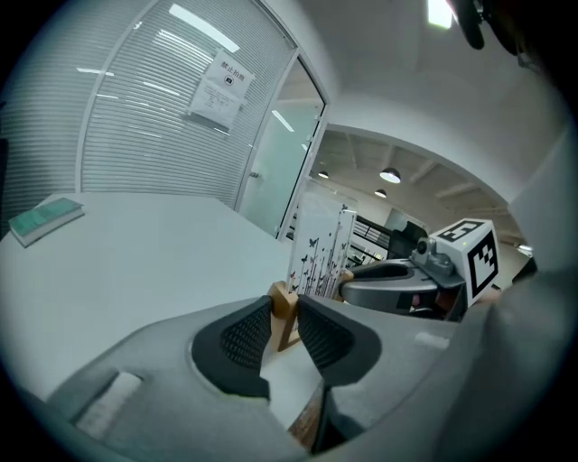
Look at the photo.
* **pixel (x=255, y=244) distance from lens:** 51.0 cm
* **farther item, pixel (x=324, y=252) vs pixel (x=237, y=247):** pixel (x=237, y=247)
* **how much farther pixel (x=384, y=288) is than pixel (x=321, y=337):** 3.1 cm
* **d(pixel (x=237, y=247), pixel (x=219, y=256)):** 8.3 cm
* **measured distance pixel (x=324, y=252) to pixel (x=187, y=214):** 61.8 cm
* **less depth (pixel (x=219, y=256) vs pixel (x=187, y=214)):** pixel (x=219, y=256)
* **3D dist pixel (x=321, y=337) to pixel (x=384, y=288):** 7.7 cm
